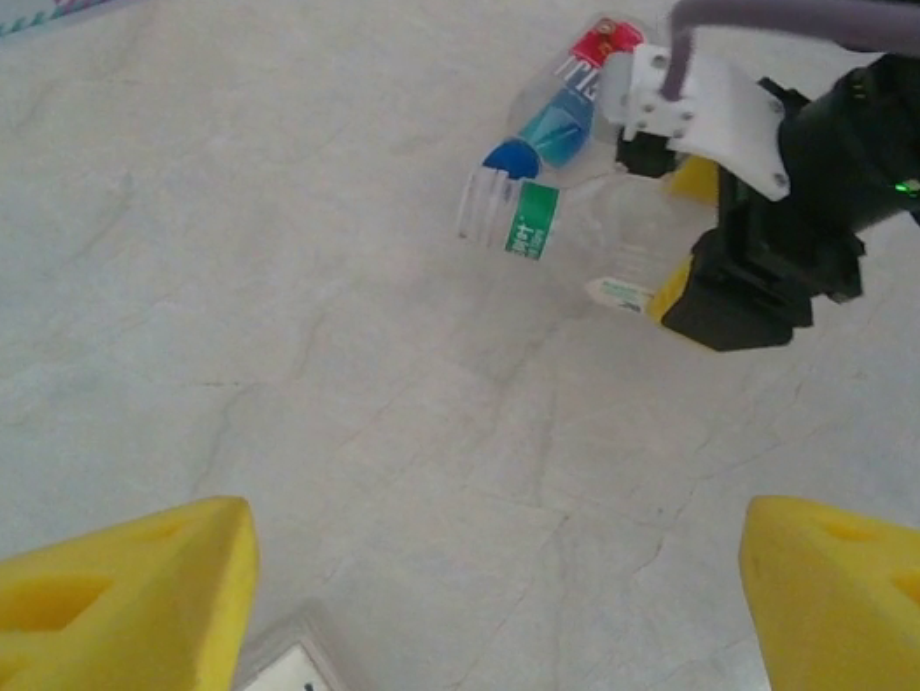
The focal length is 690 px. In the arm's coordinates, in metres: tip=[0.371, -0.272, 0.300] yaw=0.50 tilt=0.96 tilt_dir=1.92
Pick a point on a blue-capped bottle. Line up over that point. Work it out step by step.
Blue-capped bottle: pixel (539, 140)
Going straight down, the gripper lands at: (374, 606)
Gap right in the image ~ 0.082 m
Gap up in the image ~ 0.266 m
Image right, in the arm's axes = (cos(yaw), sin(yaw)) = (cos(0.50), sin(0.50)) = (0.878, 0.479)
Image up, in the arm's axes = (-sin(yaw), cos(yaw)) = (-0.479, 0.878)
Move = gap right * image right + gap up * image up = 0.082 * (0.878, 0.479) + 0.266 * (-0.479, 0.878) = (-0.055, 0.273) m
Target = tip + move = (0.371, -0.272) + (-0.055, 0.273) = (0.316, 0.001) m
Distance to move = sqrt((-0.055)**2 + 0.273**2) = 0.278 m
Lined up already (within 0.02 m)? 0.278 >= 0.02, so no
